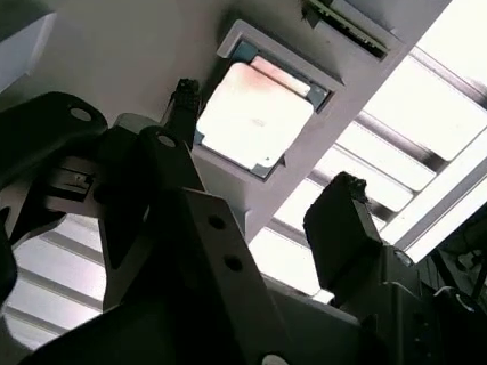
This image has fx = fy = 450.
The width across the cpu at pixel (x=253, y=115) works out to 4.3 cm.
